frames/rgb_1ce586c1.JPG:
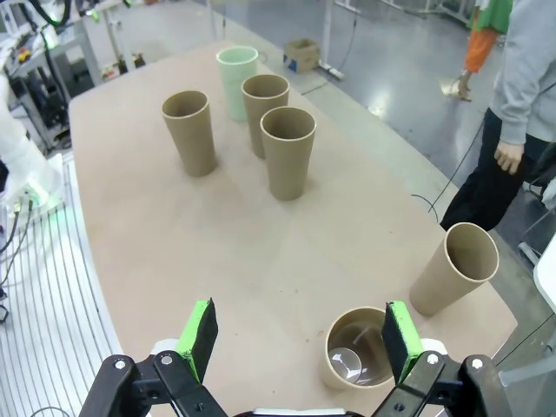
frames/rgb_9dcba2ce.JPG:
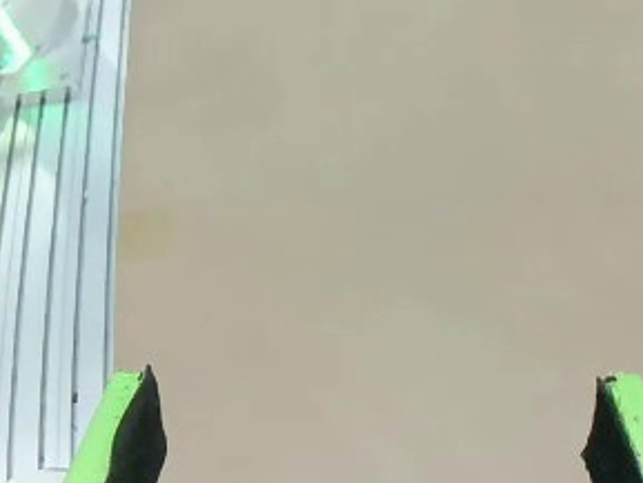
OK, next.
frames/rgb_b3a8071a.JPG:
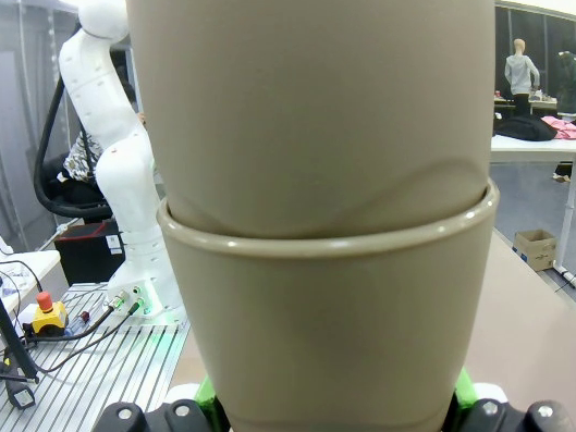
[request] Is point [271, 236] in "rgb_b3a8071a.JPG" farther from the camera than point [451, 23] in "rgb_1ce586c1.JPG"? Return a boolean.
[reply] false
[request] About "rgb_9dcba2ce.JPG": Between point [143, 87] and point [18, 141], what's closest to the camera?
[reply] point [143, 87]
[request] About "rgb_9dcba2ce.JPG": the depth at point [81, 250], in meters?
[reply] approximately 0.77 m
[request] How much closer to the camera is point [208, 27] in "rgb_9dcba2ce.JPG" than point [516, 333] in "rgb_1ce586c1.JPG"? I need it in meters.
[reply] 0.52 m
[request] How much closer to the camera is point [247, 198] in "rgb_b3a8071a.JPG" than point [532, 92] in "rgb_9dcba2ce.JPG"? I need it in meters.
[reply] 0.60 m
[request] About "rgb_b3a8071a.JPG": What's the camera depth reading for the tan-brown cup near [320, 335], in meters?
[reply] approximately 0.07 m
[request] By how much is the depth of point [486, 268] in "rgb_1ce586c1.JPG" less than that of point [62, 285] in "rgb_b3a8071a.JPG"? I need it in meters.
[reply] 0.64 m
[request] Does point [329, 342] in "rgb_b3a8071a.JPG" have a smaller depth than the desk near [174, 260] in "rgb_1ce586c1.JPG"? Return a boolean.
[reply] true
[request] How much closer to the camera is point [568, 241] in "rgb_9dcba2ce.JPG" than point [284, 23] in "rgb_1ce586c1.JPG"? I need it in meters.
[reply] 2.62 m
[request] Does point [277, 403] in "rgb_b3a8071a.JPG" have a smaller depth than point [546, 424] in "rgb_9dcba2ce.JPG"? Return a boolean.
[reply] true
